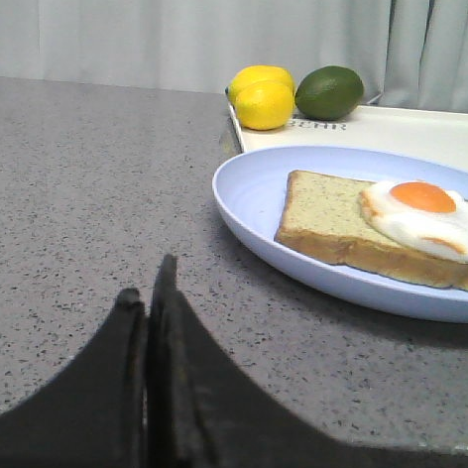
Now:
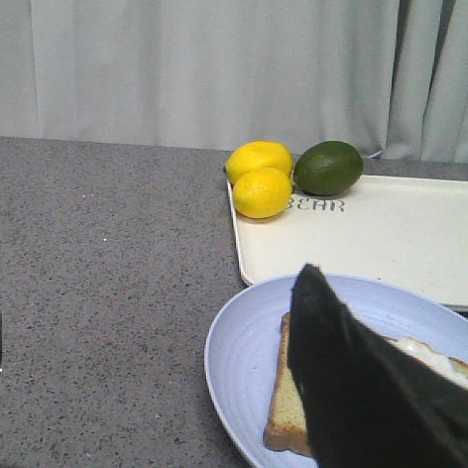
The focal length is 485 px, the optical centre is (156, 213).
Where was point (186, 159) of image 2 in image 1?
[187, 98]
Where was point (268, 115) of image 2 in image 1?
[268, 59]
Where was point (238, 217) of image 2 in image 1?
[241, 128]
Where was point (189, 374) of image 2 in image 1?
[195, 217]
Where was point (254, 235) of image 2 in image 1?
[257, 139]
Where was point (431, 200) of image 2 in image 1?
[431, 127]
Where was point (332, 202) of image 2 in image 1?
[334, 124]
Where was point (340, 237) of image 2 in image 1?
[343, 145]
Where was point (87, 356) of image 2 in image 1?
[91, 203]
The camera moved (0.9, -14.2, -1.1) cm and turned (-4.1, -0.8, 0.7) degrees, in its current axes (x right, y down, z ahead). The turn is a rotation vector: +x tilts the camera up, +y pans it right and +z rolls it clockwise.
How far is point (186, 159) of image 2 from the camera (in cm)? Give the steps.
Same point in image 1: (187, 98)
Lens distortion: small
Corrected for the turn = (187, 98) rotated by (4.1, 0.8, -0.7) degrees = (193, 60)
Shift in y = 60 - 159 = -99 px
Pixels from centre = 60 - 213 = -153 px
Depth = (focal length * move down - pixels from centre * move ahead) / shift = (485 * (-14.2) - (-153) * (-1.1)) / (-99) = (-6887 - 168.3) / (-99) = -7055.3 / (-99) = 71.3 cm
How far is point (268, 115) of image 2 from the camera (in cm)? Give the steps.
Same point in image 1: (268, 59)
Lens distortion: small
Corrected for the turn = (268, 59) rotated by (4.1, 0.8, -0.7) degrees = (276, 18)
Shift in y = 18 - 115 = -97 px
Pixels from centre = 18 - 213 = -195 px
Depth = (focal length * move down - pixels from centre * move ahead) / shift = (485 * (-14.2) - (-195) * (-1.1)) / (-97) = (-6887 - 214.5) / (-97) = -7101.5 / (-97) = 73.2 cm
